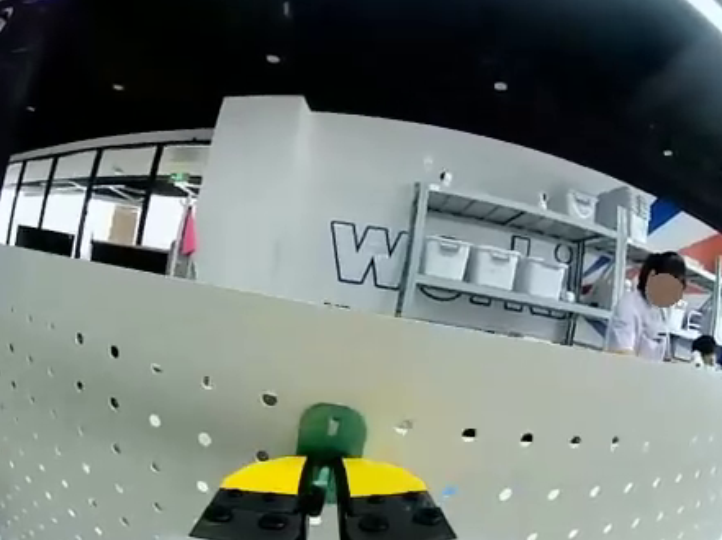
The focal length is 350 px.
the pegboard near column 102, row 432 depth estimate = 11.9 centimetres.
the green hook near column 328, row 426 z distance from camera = 11.4 centimetres.
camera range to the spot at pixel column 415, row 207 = 257.7 centimetres.
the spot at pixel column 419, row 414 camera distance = 11.4 centimetres.
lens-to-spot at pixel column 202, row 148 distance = 320.7 centimetres.
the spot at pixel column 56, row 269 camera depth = 12.5 centimetres.
